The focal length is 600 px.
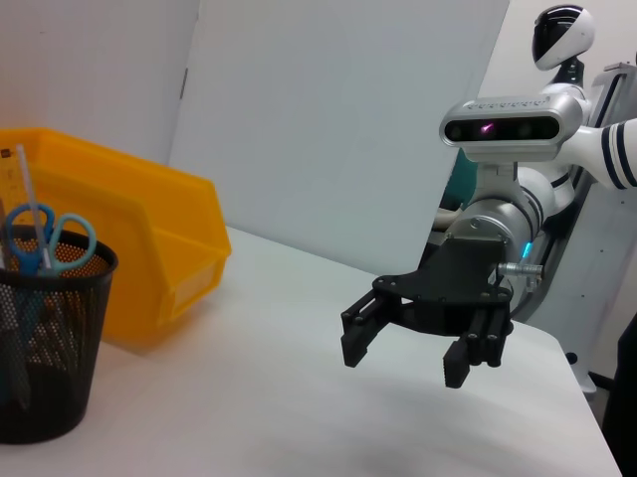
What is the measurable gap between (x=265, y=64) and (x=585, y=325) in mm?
1575

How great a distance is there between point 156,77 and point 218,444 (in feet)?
1.813

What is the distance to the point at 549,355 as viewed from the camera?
734 mm

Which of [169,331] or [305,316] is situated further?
[305,316]

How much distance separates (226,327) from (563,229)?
5.455ft

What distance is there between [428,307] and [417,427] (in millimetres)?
150

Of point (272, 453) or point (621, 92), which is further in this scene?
point (621, 92)

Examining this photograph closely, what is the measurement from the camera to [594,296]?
1.960m

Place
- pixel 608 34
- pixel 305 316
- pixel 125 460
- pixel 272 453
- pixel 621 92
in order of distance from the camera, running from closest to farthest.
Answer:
pixel 125 460 < pixel 272 453 < pixel 305 316 < pixel 621 92 < pixel 608 34

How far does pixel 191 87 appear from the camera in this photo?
2.889 feet

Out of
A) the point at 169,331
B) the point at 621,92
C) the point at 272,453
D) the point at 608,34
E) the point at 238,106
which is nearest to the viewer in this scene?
the point at 272,453

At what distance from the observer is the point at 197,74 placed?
874 millimetres

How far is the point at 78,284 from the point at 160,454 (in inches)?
4.68

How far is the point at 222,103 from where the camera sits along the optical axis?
34.48 inches

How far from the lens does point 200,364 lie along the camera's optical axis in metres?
0.486

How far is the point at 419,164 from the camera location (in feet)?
2.734

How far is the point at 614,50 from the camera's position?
6.809 feet

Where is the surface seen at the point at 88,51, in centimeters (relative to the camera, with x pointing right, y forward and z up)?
(-23.3, 63.9, 19.9)

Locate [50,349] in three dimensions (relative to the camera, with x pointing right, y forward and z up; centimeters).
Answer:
(-14.6, 34.1, -6.0)

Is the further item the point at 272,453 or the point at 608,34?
the point at 608,34

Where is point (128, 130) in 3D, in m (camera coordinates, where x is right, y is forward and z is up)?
(-0.232, 0.775, 0.141)

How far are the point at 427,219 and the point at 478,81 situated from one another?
193 millimetres

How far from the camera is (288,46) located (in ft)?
2.748
